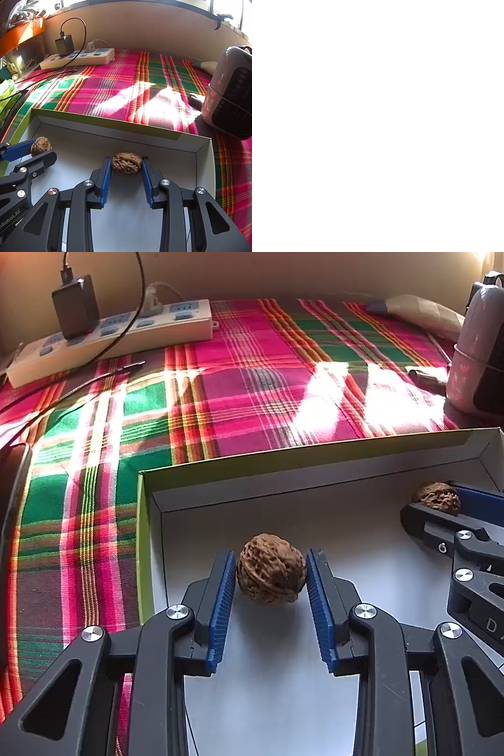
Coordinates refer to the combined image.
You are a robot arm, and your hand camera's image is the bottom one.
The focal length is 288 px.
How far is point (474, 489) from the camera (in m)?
0.136
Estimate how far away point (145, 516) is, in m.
0.115
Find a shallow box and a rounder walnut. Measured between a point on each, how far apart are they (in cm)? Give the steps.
Shallow box: pixel (317, 472), depth: about 15.1 cm
Rounder walnut: pixel (270, 569), depth: about 10.3 cm
Offset in the image plane: about 4.5 cm
Depth offset = 15.1 - 10.3 = 4.8 cm
Straight-line distance = sqrt(offset in the image plane^2 + depth offset^2) = sqrt(4.5^2 + 4.8^2) = 6.6 cm
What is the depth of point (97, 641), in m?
0.060
